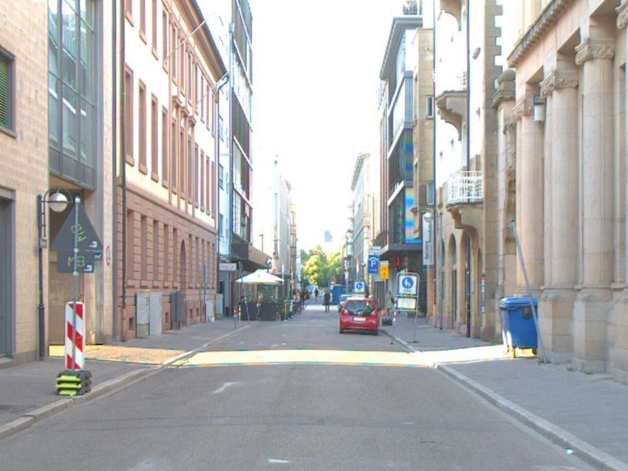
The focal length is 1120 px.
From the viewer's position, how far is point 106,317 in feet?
105

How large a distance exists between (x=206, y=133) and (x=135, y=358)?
33.0 m

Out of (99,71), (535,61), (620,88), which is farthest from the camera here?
(99,71)

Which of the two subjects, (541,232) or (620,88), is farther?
(541,232)

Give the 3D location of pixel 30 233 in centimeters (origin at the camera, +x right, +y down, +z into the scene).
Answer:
(-602, -4, 2378)

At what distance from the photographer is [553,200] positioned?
2467 centimetres

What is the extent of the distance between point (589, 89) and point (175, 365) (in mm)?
11540

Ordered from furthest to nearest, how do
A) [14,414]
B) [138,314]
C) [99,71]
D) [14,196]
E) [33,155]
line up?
[138,314] > [99,71] > [33,155] > [14,196] > [14,414]

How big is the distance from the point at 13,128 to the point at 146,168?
16056 millimetres

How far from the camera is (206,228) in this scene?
5827 cm

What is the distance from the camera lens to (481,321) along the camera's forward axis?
37229mm

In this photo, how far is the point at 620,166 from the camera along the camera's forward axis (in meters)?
20.8

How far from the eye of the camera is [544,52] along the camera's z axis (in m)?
25.5

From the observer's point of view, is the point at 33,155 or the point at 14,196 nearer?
the point at 14,196

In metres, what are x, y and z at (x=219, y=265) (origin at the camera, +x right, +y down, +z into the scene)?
(-5.52, 1.68, 65.02)

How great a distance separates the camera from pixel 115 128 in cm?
3387

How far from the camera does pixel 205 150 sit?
59.2m

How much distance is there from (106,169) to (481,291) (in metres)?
13.1

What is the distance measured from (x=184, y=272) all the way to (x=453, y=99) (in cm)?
1718

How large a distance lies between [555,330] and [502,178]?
36.9 feet

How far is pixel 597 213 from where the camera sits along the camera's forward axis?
20923 millimetres

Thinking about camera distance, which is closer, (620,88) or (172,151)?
(620,88)

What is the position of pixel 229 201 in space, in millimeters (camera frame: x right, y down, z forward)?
(-5538, -2120, 73018)
